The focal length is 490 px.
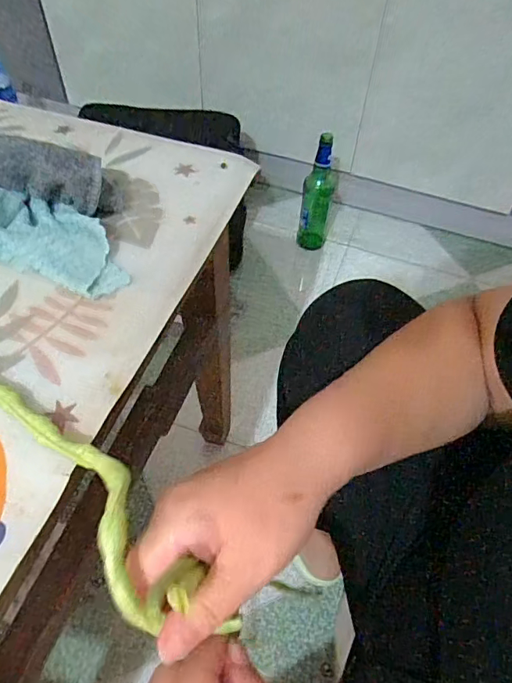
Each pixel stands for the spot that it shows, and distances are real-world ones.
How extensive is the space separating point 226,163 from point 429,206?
0.881 metres

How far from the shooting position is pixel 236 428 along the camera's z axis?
2.918 ft

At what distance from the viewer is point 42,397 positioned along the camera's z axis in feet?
1.011

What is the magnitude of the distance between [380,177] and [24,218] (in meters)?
0.975

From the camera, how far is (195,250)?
0.402 meters

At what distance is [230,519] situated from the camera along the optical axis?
0.731ft

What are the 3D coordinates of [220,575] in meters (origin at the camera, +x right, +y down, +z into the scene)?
(-0.016, 0.106, 0.213)

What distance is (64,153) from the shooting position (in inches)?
15.61

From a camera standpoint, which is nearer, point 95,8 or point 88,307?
point 88,307

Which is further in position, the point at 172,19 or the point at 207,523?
the point at 172,19

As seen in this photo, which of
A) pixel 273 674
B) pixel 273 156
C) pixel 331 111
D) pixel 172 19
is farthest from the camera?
pixel 273 156

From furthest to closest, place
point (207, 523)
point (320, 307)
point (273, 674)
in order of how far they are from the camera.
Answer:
point (273, 674)
point (320, 307)
point (207, 523)

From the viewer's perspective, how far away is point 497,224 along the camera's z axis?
1196mm

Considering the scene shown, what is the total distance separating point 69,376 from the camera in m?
0.320

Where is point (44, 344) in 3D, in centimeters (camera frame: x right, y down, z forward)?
(-14.2, 0.3, 33.5)

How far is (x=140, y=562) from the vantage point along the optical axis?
0.712ft

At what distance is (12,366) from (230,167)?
0.892 feet

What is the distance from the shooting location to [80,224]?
0.391m

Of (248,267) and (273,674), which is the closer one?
(273,674)

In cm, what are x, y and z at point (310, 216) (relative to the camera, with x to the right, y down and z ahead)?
(12.6, -28.1, 114.0)

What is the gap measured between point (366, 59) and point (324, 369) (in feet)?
2.389

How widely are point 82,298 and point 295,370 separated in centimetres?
22.6

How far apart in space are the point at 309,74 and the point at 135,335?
859 millimetres
